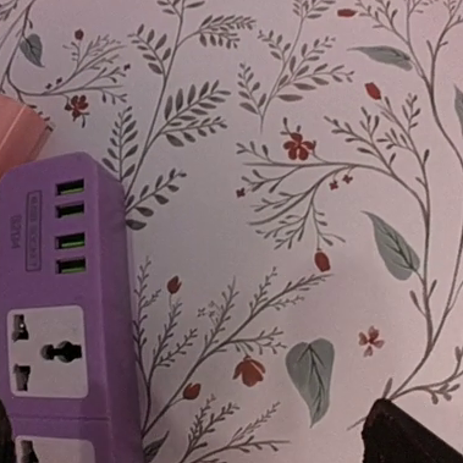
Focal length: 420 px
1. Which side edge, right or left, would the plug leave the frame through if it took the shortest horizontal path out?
left
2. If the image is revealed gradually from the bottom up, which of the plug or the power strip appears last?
the plug
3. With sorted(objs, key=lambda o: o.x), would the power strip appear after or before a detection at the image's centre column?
before
